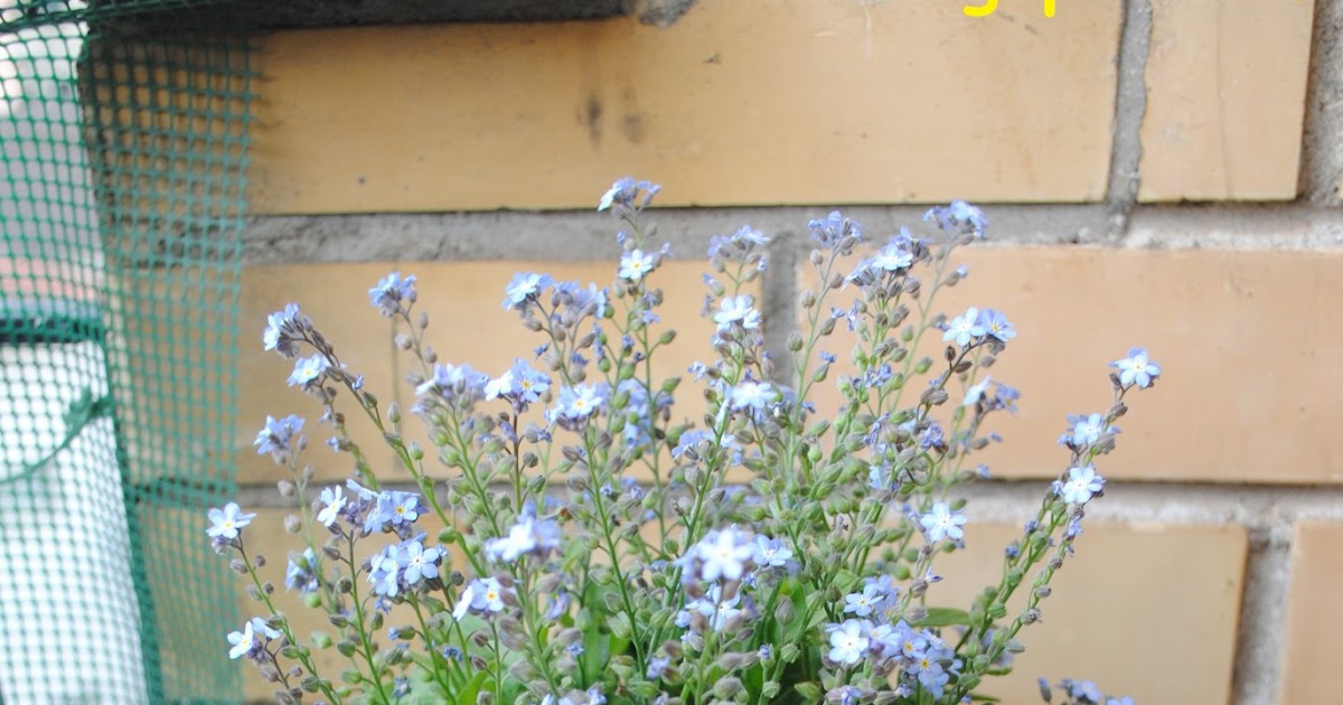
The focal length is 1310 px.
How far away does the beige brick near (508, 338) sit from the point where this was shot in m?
About 0.383 m.
